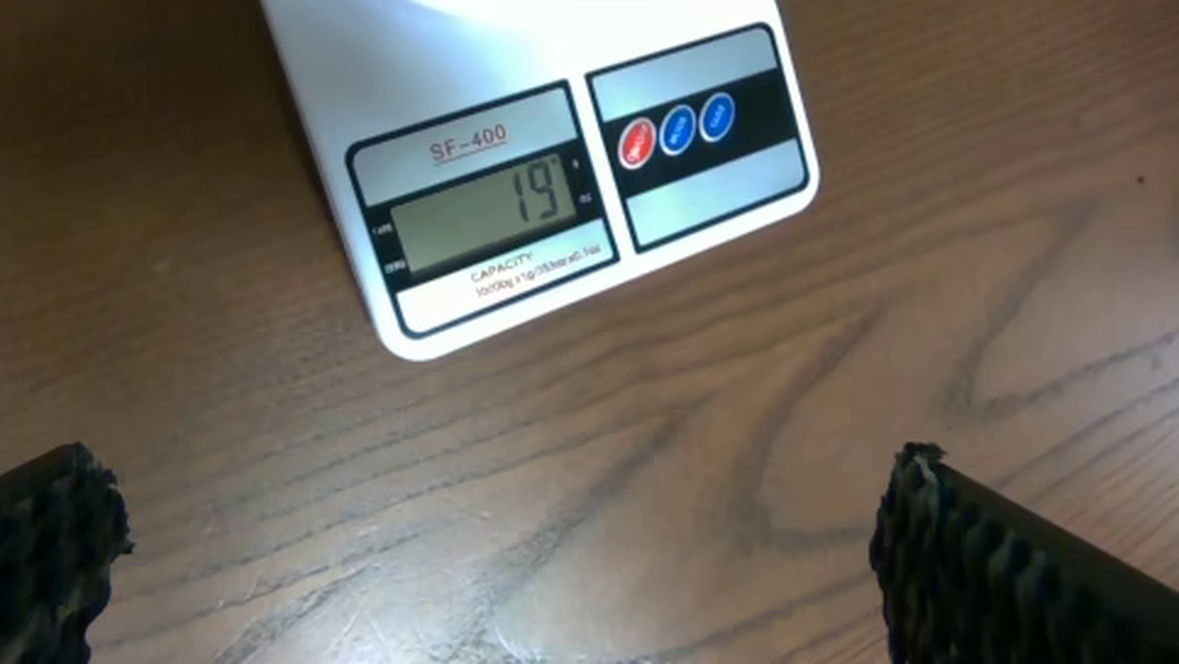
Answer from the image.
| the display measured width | 1.8 centimetres. |
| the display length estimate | 5.0 centimetres. |
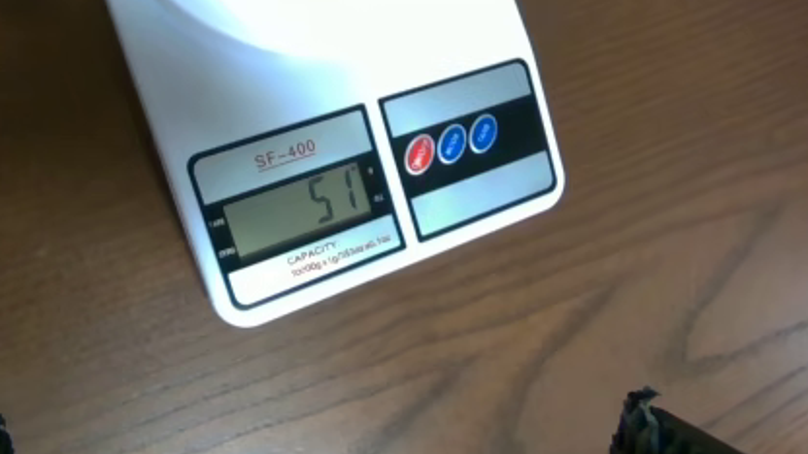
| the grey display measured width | 1.8 centimetres. |
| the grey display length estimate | 5.0 centimetres. |
